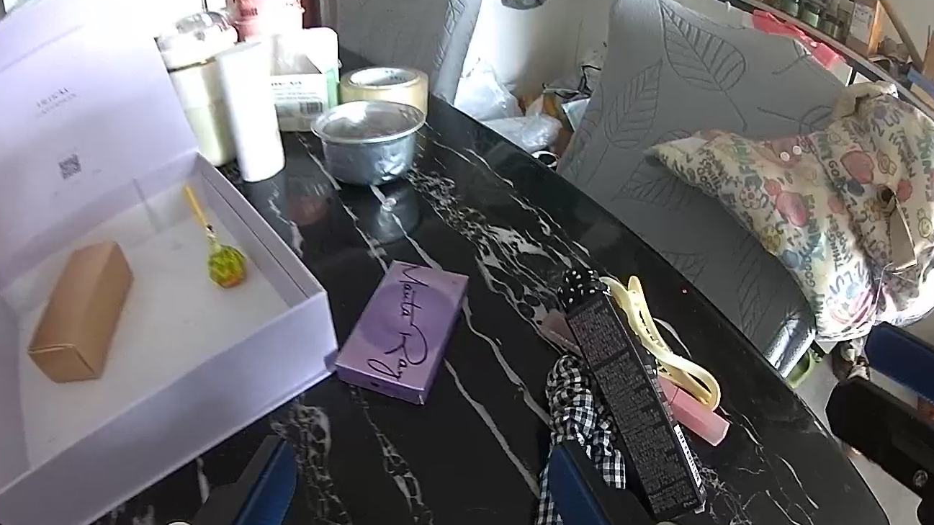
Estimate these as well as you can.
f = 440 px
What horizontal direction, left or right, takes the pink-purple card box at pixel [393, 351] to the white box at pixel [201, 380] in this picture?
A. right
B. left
B.
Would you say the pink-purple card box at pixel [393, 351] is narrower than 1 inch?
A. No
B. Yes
A.
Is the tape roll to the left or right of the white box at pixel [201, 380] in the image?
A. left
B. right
B.
